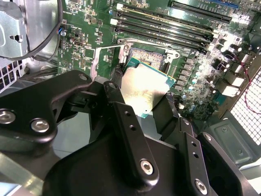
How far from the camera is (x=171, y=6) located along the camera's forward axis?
0.223m

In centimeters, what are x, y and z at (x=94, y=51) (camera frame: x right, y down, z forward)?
(-5.8, -7.4, 26.1)

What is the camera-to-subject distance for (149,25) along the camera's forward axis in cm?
23.7

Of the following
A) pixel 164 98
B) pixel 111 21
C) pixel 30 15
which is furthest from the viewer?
pixel 30 15

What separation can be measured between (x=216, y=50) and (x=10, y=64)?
1.073 ft

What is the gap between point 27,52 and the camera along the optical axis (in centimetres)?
19.1

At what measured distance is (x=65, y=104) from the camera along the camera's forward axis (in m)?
0.103

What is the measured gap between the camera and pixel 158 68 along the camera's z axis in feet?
0.902

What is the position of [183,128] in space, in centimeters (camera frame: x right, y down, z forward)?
(3.7, 2.1, 11.1)

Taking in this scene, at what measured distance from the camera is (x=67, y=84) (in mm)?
93

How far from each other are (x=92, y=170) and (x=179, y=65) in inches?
9.82

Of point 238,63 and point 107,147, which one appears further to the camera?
point 238,63

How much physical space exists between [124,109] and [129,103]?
60 mm

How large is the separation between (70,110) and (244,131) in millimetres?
260

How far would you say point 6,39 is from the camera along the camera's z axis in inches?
6.72

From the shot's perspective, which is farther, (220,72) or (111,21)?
(220,72)

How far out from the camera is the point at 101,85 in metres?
0.119
